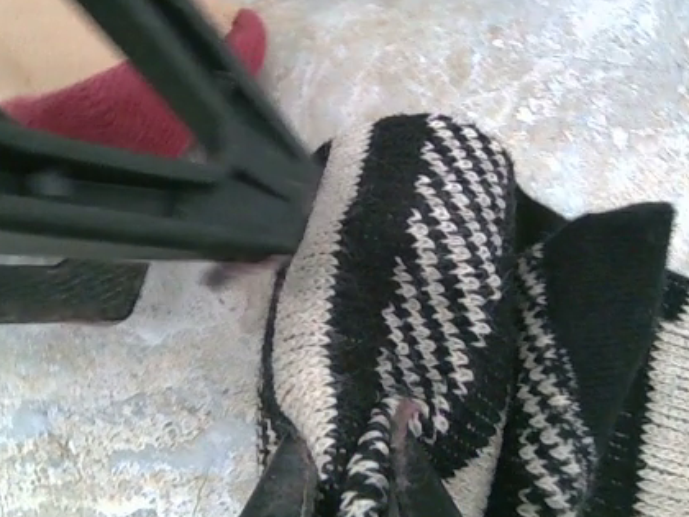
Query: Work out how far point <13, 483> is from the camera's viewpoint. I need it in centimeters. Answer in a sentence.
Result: The depth of point <13, 483> is 12.6cm.
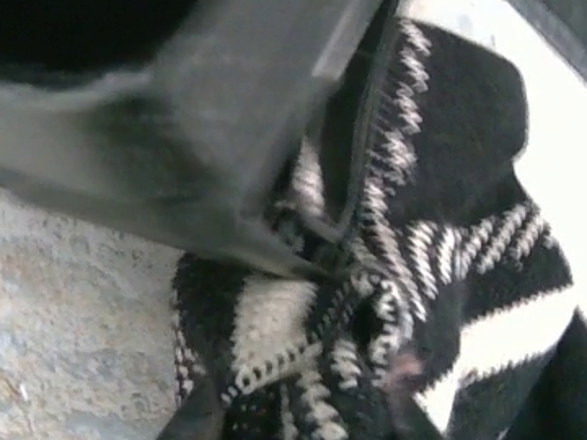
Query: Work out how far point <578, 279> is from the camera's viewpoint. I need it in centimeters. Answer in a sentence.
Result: The depth of point <578, 279> is 19.2cm.
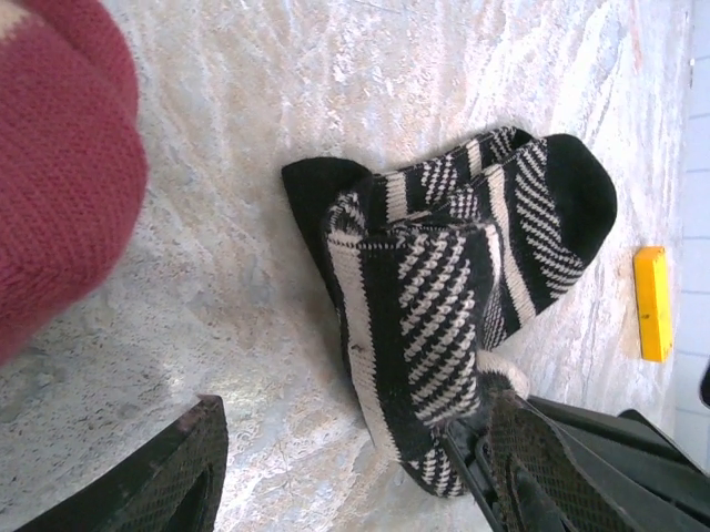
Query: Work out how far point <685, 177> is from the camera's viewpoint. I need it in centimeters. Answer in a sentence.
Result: The depth of point <685, 177> is 44.9cm.
